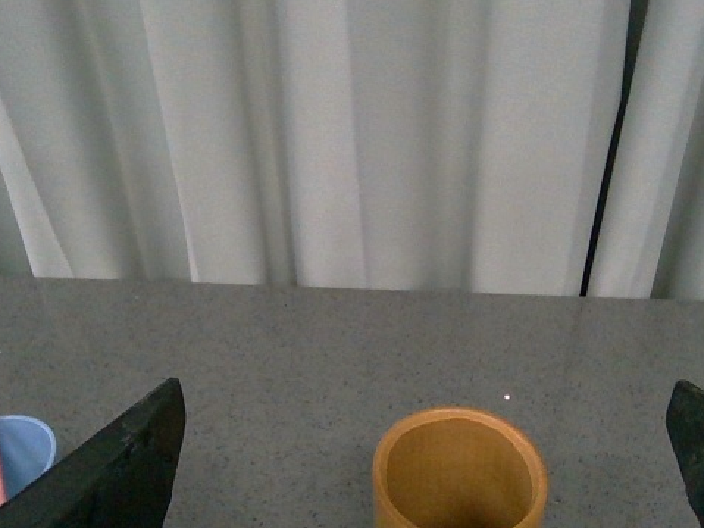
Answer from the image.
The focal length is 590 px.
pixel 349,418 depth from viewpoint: 48.6 centimeters
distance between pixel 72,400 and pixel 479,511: 37.1 centimeters
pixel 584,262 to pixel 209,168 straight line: 41.0 centimeters
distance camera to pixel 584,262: 62.9 centimeters
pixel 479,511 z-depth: 32.7 centimeters
